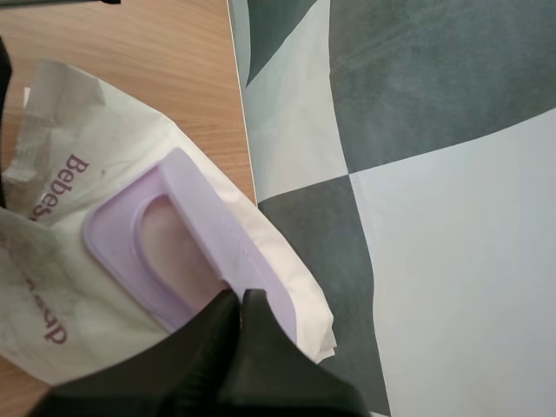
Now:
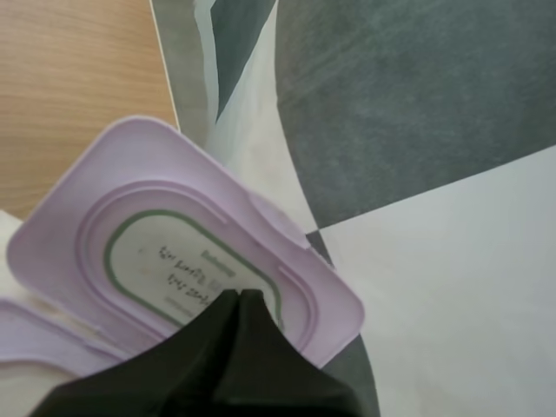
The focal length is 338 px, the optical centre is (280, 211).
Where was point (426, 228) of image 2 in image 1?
[432, 176]
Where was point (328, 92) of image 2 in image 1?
[371, 69]
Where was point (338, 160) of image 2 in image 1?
[372, 122]
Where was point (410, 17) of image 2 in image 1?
[443, 19]
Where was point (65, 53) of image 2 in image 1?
[159, 11]
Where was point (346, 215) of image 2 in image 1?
[372, 165]
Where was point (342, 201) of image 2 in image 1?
[371, 153]
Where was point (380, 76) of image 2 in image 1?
[414, 61]
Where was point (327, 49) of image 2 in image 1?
[375, 35]
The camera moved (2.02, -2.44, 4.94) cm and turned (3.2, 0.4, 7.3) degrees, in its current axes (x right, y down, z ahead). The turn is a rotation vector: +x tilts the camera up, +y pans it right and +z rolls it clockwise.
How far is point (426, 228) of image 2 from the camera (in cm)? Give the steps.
Same point in image 1: (432, 176)
Lens distortion: small
With the camera's turn undone = (432, 176) rotated by (-3.2, -0.4, -7.3) degrees = (424, 176)
Shift in y = 176 - 228 = -52 px
Pixels from centre = 176 - 211 = -35 px
Depth = (focal length × move down - pixels from centre × move ahead) / shift = (338 × (-2.44) - (-35) × 4.94) / (-52) = (-824.72 - (-172.9)) / (-52) = -651.82 / (-52) = 12.5 cm
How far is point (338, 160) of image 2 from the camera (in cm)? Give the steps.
Same point in image 1: (372, 122)
Lens distortion: small
With the camera's turn undone = (372, 122) rotated by (-3.2, -0.4, -7.3) degrees = (358, 131)
Shift in y = 131 - 160 = -29 px
Pixels from centre = 131 - 211 = -80 px
Depth = (focal length × move down - pixels from centre × move ahead) / shift = (338 × (-2.44) - (-80) × 4.94) / (-29) = (-824.72 - (-395.2)) / (-29) = -429.52 / (-29) = 14.8 cm
